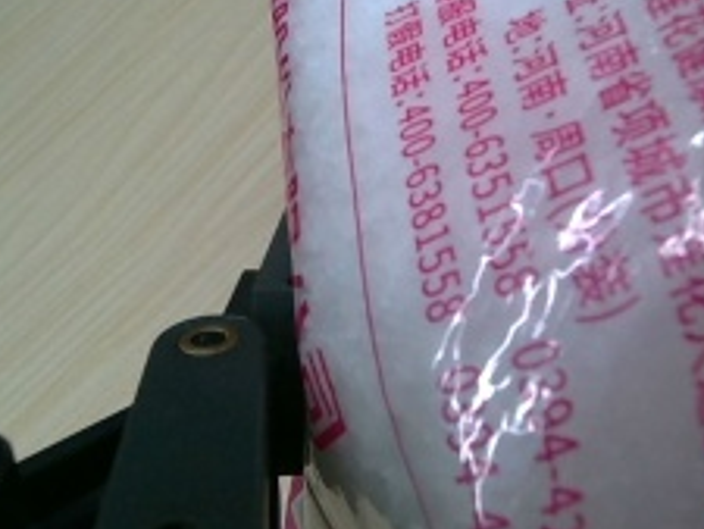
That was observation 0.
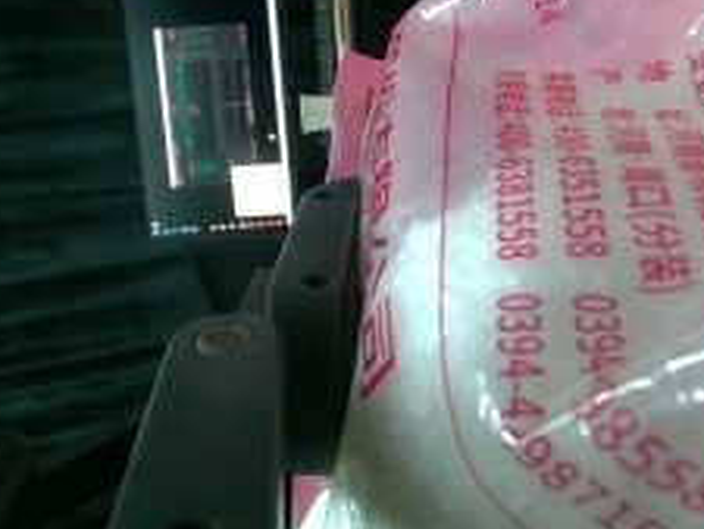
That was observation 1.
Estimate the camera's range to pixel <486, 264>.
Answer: It's about 7.9 centimetres away.
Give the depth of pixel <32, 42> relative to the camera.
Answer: Close to 232.1 centimetres.
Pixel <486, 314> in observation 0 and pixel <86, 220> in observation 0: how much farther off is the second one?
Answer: The gap is 19.1 centimetres.
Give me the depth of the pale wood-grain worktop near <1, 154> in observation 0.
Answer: 30.8 centimetres from the camera.
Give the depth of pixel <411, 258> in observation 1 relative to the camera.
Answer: I'd say 8.3 centimetres.
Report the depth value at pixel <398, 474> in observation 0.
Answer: Looks like 6.9 centimetres.
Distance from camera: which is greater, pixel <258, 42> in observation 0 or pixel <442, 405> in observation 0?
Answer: The more distant is pixel <258, 42> in observation 0.
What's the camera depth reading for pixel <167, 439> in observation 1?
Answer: 6.6 centimetres or so.
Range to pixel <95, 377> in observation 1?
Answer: Estimated at 257.6 centimetres.
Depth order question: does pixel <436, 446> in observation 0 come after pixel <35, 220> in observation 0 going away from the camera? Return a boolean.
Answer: False
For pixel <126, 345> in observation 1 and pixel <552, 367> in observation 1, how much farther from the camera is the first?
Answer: 248.3 centimetres behind.
